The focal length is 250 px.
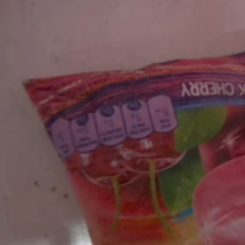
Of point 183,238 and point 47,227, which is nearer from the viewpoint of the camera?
point 183,238

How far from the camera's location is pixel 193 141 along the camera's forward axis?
78 mm

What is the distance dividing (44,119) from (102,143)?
20mm

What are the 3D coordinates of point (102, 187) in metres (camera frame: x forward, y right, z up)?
(0.080, -0.006, -0.019)

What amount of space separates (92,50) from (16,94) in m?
0.030

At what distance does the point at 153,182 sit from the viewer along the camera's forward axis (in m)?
0.077

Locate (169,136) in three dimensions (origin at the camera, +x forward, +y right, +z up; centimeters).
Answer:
(7.8, 1.5, -0.4)

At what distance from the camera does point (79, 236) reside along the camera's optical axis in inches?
4.34

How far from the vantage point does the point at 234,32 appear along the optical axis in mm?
107

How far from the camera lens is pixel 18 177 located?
0.103 meters

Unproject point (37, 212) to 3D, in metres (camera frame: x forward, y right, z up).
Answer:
(0.106, -0.032, -0.033)

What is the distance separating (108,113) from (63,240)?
59 mm

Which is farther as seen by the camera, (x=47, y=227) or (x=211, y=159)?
(x=47, y=227)

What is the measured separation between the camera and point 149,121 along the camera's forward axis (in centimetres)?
8.0

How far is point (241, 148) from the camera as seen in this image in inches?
3.03

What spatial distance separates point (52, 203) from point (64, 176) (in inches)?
0.44

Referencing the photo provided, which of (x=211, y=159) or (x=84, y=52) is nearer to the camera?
(x=211, y=159)

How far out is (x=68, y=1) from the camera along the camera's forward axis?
0.319 ft

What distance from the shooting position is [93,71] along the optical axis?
3.99 inches
